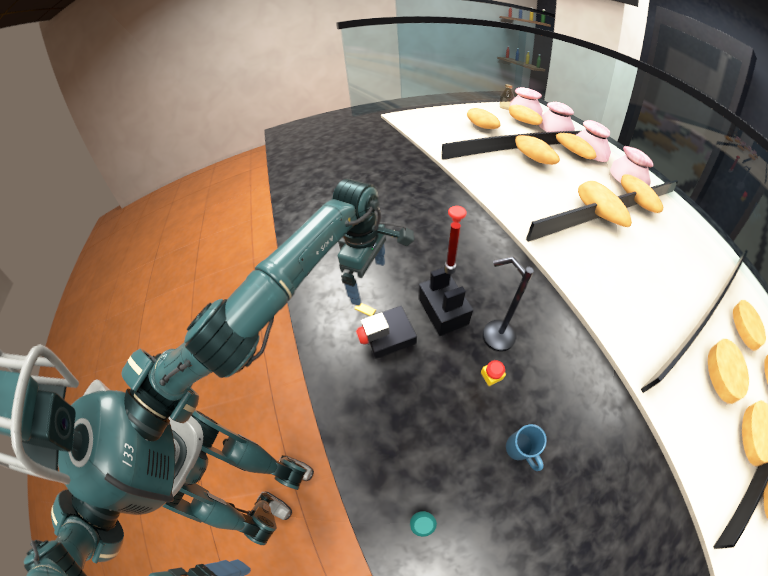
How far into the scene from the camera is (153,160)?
3293mm

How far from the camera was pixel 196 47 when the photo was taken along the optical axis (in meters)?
2.451

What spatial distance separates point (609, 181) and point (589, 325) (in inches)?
38.51

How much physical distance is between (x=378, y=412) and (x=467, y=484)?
0.258m

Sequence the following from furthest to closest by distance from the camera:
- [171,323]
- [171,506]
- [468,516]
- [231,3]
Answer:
[231,3] → [171,323] → [171,506] → [468,516]

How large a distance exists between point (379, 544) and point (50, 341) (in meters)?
4.271

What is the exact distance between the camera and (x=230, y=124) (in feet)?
11.470

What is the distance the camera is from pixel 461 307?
2.348 ft

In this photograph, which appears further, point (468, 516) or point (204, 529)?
point (204, 529)

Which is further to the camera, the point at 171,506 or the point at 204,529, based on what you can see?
the point at 204,529

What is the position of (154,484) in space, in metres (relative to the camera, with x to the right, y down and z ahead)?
(-0.454, 0.388, 0.377)

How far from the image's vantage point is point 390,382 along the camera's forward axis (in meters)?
0.683

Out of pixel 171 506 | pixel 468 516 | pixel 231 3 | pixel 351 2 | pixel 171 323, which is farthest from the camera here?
pixel 351 2

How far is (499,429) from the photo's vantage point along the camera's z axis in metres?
0.587

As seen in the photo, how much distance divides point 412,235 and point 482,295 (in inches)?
15.37

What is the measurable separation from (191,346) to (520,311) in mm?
771

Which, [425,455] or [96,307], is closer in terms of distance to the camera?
[425,455]

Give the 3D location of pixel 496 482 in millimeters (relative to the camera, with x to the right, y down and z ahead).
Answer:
(239, 413, 513)

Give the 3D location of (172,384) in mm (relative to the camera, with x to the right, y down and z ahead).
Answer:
(-359, 164, 402)

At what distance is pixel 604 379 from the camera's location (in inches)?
24.31

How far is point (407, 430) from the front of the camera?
60.8 cm

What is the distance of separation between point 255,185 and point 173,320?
187.3 centimetres

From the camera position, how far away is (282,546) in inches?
42.50
